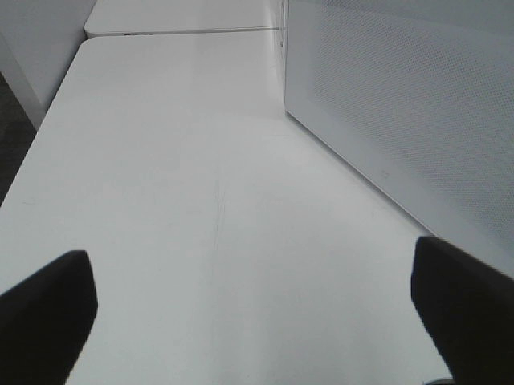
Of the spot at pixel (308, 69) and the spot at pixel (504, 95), the spot at pixel (308, 69) is lower.
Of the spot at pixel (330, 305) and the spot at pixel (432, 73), the spot at pixel (432, 73) is higher.
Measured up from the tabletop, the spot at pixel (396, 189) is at 1 inch.
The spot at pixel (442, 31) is 8 inches above the tabletop.
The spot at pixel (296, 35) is 5 inches above the tabletop.
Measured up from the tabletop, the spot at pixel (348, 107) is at 3 inches.
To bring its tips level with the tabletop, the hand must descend 10 inches.
